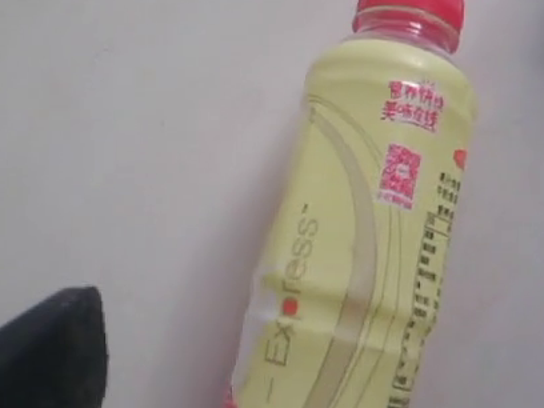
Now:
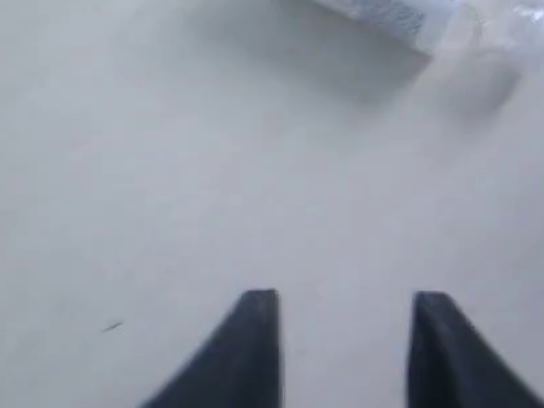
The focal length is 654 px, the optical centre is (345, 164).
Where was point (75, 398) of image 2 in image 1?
out of view
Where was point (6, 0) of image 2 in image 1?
[280, 140]
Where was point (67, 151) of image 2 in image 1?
[479, 316]
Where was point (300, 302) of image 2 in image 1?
out of view
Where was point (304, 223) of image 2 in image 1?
out of view
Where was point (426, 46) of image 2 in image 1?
out of view
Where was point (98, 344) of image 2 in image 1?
out of view
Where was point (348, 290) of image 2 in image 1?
out of view
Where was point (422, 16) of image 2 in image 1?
out of view
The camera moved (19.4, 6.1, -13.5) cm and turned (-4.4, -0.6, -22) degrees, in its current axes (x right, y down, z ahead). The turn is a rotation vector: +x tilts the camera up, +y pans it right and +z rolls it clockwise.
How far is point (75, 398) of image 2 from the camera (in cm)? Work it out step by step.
In image 1: out of view, so can't triangulate
Estimated depth ~ 35.5 cm
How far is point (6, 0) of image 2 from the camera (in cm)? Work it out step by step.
In image 1: (280, 140)
Lens distortion: small
Corrected for the turn = (280, 140) rotated by (4.4, 0.6, 22) degrees = (310, 69)
Shift in x = 310 - 6 = 304 px
Pixels from centre = 310 - 345 = -35 px
Depth = (focal length * move right - pixels from centre * move ahead) / shift = (654 * 19.4 - (-35) * (-13.5)) / 304 = (12687.6 - 472.5) / 304 = 12215.1 / 304 = 40.2 cm
